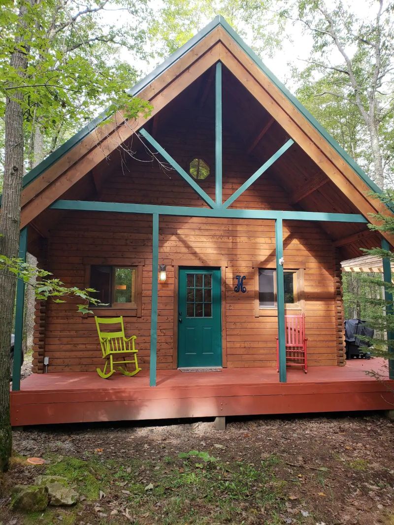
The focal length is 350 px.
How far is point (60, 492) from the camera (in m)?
2.820
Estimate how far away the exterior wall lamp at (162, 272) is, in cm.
637.9
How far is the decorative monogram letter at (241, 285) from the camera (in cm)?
666.4
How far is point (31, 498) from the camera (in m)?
2.658
